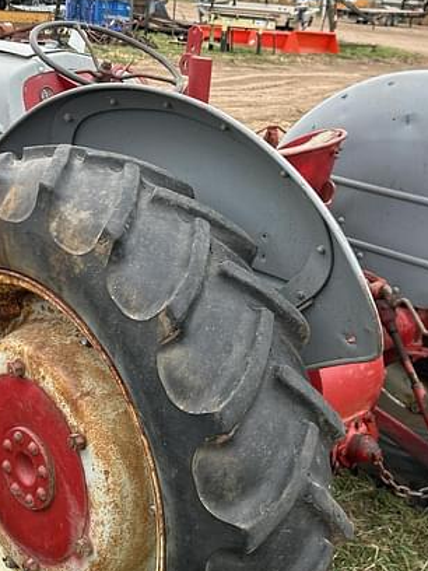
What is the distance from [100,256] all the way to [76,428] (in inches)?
16.9

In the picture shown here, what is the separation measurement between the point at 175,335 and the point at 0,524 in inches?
34.0

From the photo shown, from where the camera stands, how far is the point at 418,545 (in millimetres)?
2717

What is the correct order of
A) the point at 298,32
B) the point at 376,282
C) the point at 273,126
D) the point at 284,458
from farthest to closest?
the point at 298,32 → the point at 273,126 → the point at 376,282 → the point at 284,458

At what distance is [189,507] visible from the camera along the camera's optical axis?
1422 millimetres

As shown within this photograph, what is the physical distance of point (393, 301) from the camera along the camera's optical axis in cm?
213

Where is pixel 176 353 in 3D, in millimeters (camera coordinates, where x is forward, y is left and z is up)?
(1411, 61, -110)

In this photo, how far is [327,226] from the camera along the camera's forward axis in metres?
1.68

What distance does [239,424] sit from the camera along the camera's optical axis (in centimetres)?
140

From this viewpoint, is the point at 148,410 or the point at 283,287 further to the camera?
the point at 283,287

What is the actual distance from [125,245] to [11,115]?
169cm

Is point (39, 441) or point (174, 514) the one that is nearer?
point (174, 514)

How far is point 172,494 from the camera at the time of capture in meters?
1.44

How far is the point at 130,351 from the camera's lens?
1.45 m

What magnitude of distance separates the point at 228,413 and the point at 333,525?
0.98 feet

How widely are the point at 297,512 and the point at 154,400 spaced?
303 millimetres

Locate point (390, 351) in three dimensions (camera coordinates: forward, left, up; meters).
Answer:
(2.27, -0.46, -0.17)

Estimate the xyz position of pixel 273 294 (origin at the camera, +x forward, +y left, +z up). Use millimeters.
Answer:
(1502, -102, -16)

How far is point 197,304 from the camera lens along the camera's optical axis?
56.3 inches

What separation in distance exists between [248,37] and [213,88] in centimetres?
796

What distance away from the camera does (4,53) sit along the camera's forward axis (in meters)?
3.26

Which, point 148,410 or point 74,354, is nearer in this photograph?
point 148,410

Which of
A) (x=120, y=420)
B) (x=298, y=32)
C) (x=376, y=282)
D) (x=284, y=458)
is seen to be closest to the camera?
(x=284, y=458)
